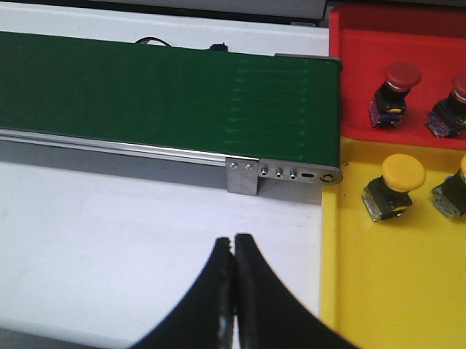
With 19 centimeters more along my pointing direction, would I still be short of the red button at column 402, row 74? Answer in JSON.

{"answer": true}

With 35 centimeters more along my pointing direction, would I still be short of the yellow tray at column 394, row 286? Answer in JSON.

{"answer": false}

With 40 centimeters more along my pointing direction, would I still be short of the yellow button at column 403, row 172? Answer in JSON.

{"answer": false}

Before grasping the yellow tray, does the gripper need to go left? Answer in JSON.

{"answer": false}

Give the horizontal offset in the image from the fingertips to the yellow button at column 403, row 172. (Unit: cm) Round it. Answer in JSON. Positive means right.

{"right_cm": 15}

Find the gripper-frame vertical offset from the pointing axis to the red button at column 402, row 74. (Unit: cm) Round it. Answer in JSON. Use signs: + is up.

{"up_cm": 3}

